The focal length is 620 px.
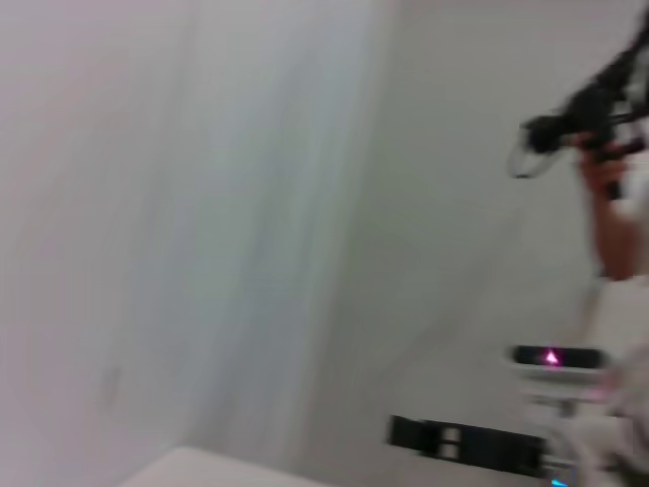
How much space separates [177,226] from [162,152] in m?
0.110

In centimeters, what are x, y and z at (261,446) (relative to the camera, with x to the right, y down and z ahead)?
(-12.9, 45.0, 139.4)

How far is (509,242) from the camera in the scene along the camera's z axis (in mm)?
1675

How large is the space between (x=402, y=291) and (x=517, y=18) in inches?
31.15

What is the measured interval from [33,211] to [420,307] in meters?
1.326

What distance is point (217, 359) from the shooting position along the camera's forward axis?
39.47 inches

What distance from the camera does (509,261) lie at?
167.6cm

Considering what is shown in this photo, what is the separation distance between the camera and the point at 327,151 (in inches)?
54.85

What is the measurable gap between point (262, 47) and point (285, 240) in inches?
17.48

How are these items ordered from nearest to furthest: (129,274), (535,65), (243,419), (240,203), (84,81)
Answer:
(84,81), (129,274), (240,203), (243,419), (535,65)

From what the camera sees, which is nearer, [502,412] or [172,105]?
[172,105]

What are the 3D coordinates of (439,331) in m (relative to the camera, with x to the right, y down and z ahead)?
(0.333, 0.233, 1.703)

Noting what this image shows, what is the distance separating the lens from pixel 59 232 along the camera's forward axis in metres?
0.541

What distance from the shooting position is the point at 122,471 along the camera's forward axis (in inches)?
30.19

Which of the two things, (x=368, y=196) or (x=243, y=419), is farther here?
(x=368, y=196)

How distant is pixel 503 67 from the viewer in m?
1.662

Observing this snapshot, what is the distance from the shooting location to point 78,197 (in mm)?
556

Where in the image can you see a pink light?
[550, 355]
